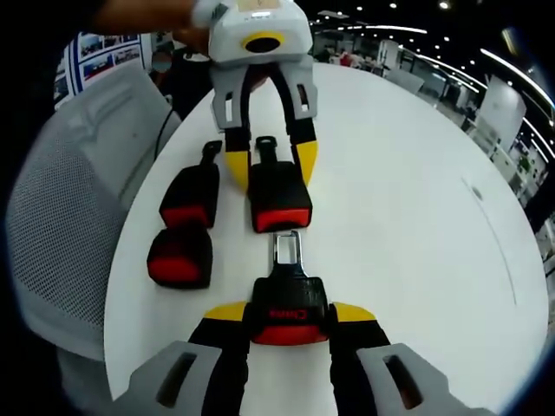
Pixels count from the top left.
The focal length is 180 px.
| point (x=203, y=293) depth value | 13.2 centimetres |
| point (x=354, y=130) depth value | 30.5 centimetres |
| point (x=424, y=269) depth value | 14.7 centimetres |
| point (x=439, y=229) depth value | 17.7 centimetres |
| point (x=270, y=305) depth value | 10.5 centimetres |
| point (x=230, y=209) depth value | 18.4 centimetres |
